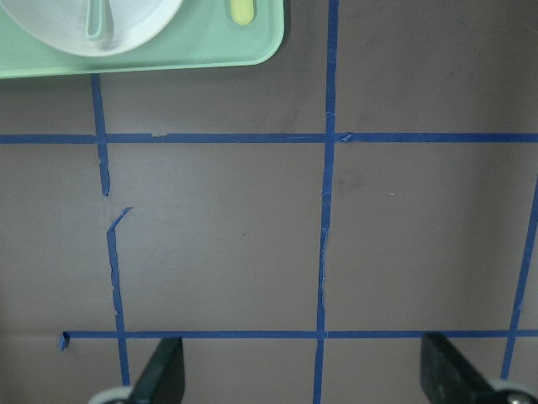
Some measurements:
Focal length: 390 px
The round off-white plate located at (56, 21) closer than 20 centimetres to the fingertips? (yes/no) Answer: No
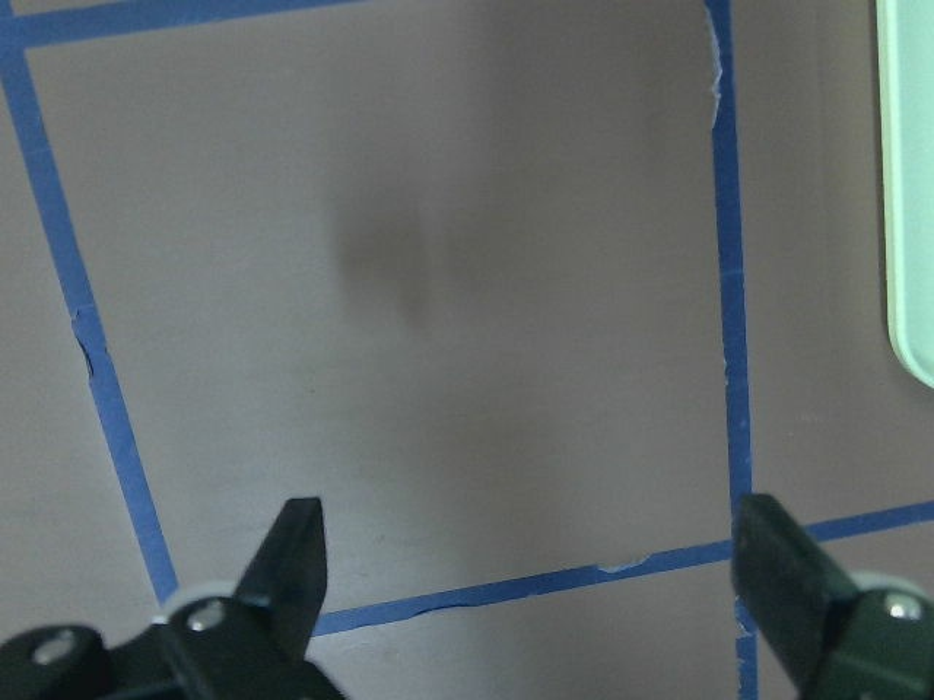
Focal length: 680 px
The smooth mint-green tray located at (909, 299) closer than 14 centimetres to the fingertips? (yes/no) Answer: No
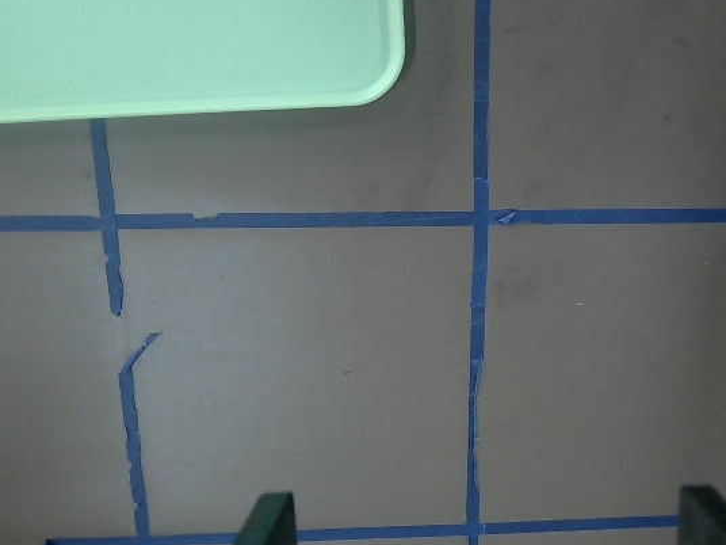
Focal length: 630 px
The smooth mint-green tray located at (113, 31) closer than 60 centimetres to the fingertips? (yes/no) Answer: Yes
